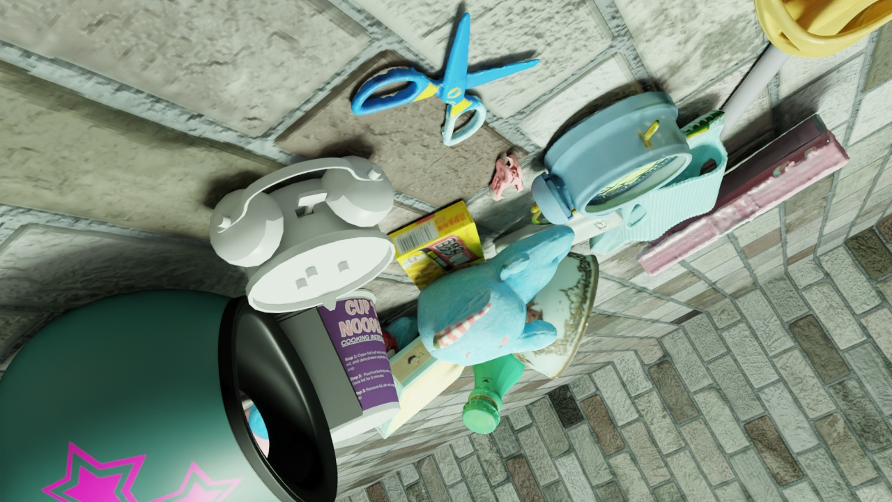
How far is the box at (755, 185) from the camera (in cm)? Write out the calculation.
Edges: (638, 256), (835, 139)
Real span ≈ 26.6 cm
Span in the image = √((835 − 638)² + (256 − 139)²) = 229 px
Focal length ≈ 640 px
Depth = focal length × real span ÷ span in the image = 640 × 26.6 ÷ 229 = 74.3 cm
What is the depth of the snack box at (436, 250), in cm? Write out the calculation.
Edges: (396, 261), (476, 225)
Real span ≈ 8.4 cm
Span in the image = √((476 − 396)² + (261 − 225)²) = 88 px
Depth = focal length × real span ÷ span in the image = 640 × 8.4 ÷ 88 = 61.1 cm
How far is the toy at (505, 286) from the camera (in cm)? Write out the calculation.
Edges: (417, 308), (574, 238)
Real span ≈ 16.6 cm
Span in the image = √((574 − 417)² + (308 − 238)²) = 172 px
Depth = focal length × real span ÷ span in the image = 640 × 16.6 ÷ 172 = 61.8 cm
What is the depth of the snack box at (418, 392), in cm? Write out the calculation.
Edges: (381, 436), (463, 366)
Real span ≈ 13.5 cm
Span in the image = √((463 − 381)² + (436 − 366)²) = 108 px
Depth = focal length × real span ÷ span in the image = 640 × 13.5 ÷ 108 = 80.0 cm
